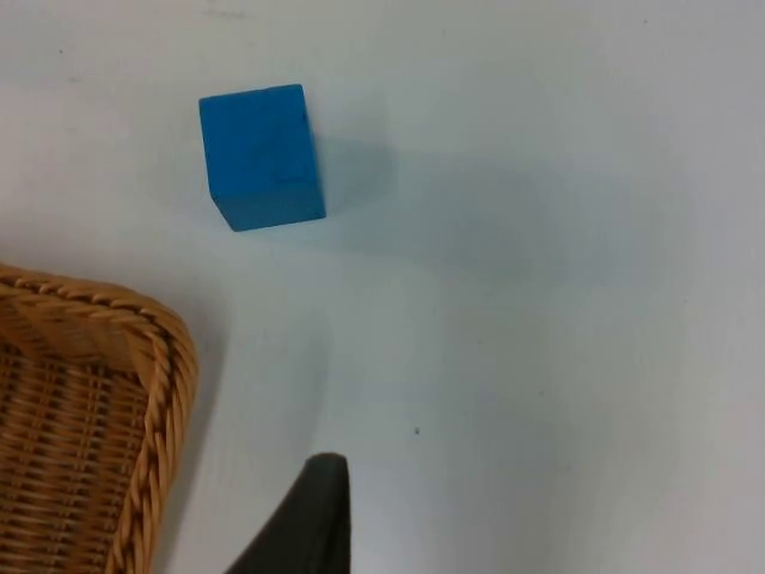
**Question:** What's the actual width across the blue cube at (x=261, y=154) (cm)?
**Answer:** 5.1cm.

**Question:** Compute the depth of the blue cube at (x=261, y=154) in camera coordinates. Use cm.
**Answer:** 33.8cm.

